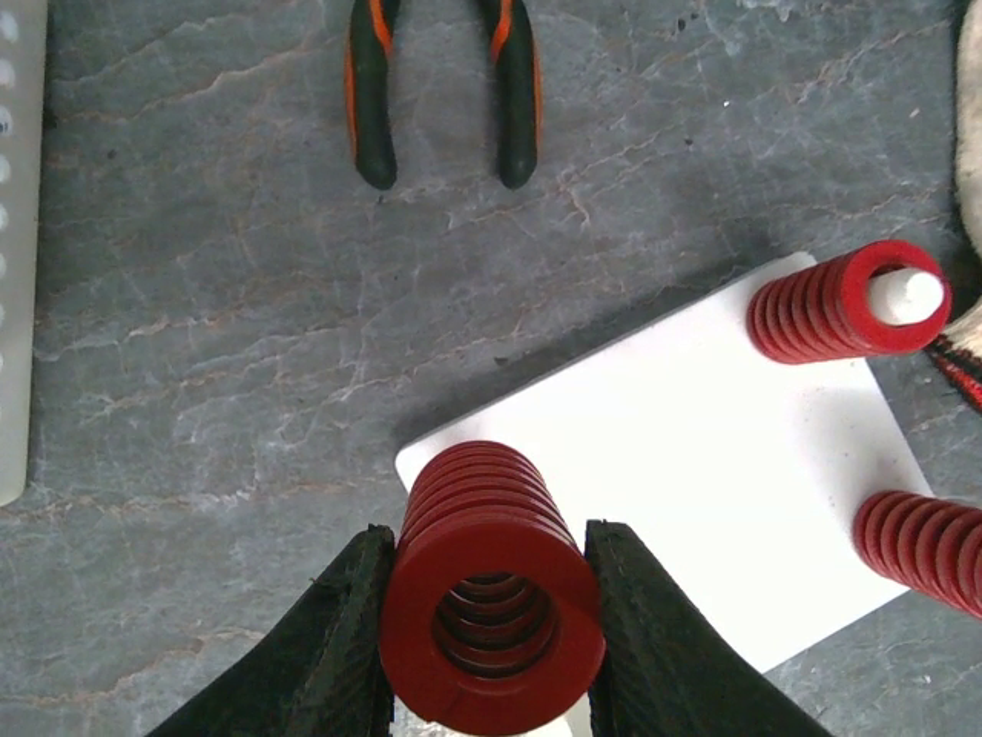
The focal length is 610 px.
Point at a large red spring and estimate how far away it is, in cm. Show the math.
Position in the image: (918, 541)
Edges: (910, 586), (947, 500)
Size in pixels = sqrt((947 - 910)^2 + (586 - 500)^2) = 94 px
True size: about 2.8 cm
Depth = focal length * true size / size in pixels = 610 * 2.8 / 94 = 18.2 cm
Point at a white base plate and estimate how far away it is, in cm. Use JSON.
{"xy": [738, 459], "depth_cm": 20.4}
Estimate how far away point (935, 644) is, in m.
0.23
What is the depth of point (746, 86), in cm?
22.6
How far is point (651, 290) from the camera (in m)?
0.22
